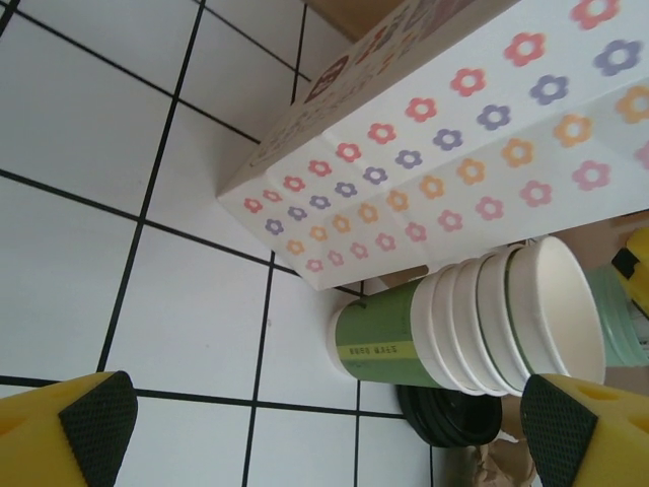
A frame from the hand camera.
### Give me the depth of the spot at (208, 320). Report lengths in millimetres.
263 millimetres.

### How far is the spot at (138, 70) from where the picture was taken in millimetres?
275 millimetres.

### How far would I have to move to get from the spot at (138, 70) to the spot at (585, 145) in a straight line in millimetres?
274 millimetres.

### What's the distance to the spot at (418, 137) from the camera position in millimetres?
201 millimetres.

### farther from camera: the spot at (177, 413) or the spot at (574, 375)?
The spot at (177, 413).

### Tell me the distance from the viewpoint to the spot at (585, 145). Report lengths in millimetres.
173 millimetres.

### Given 80 millimetres, is the spot at (613, 164) nearer the camera than that?
No.

